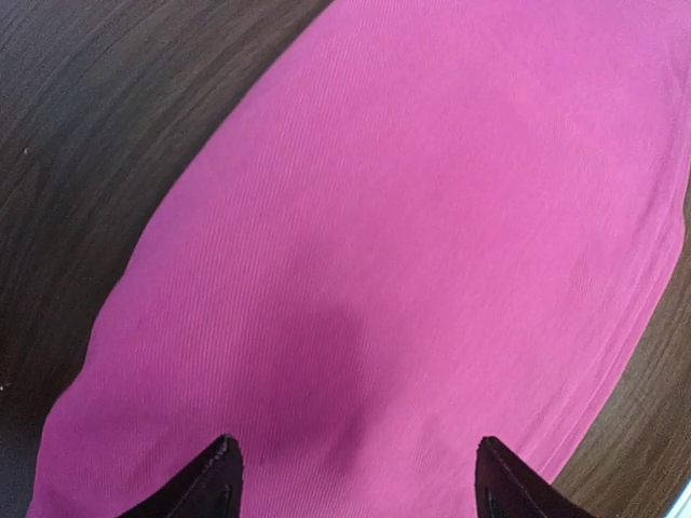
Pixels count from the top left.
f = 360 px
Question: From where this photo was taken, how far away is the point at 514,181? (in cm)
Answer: 15.1

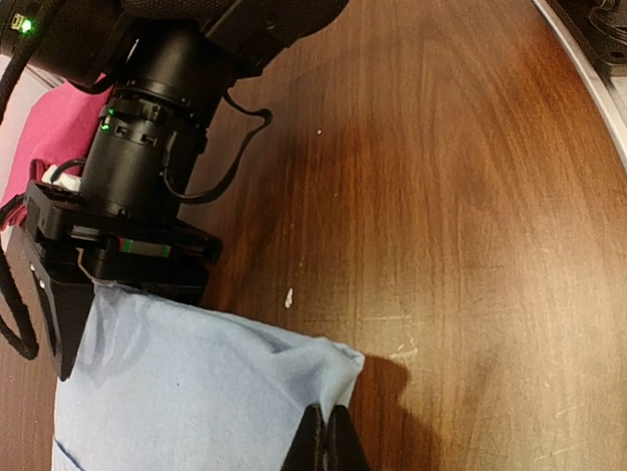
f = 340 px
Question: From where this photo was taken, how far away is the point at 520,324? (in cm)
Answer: 12.0

